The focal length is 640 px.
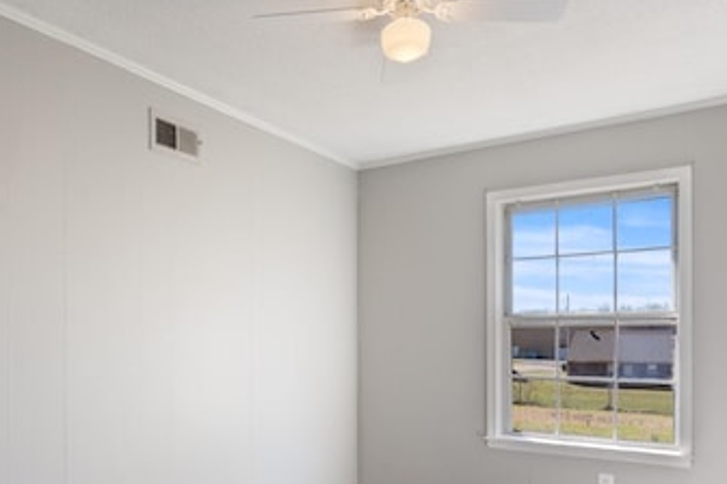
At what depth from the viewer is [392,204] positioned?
492cm

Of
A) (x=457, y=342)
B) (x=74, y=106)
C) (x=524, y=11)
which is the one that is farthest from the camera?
(x=457, y=342)

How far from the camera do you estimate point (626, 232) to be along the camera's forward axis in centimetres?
417

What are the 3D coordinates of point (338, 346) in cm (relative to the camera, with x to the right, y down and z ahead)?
(-20, 79, 469)

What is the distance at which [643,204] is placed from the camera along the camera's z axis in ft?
13.6

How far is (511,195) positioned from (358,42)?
1.86 meters

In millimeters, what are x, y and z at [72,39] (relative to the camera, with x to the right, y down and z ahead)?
(-1315, -899, 2886)

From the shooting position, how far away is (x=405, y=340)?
15.5ft

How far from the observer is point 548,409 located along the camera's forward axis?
4.24 m

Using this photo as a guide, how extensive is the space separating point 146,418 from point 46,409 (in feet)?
1.89

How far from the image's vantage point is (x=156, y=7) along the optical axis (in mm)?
2683

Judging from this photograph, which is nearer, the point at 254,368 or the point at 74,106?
the point at 74,106

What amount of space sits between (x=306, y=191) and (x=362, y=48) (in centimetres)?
154

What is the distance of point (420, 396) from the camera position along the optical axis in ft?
15.1

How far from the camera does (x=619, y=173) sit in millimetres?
4163

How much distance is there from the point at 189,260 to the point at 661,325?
110 inches

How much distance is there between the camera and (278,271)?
4.14 metres

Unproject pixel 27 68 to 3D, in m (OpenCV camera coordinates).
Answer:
(-1.43, -0.73, 2.69)

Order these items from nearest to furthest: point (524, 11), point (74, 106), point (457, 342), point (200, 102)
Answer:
point (524, 11), point (74, 106), point (200, 102), point (457, 342)

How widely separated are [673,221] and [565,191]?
0.64 meters

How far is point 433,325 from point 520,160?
49.3 inches

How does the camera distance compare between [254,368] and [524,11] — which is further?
[254,368]

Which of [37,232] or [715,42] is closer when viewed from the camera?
[37,232]
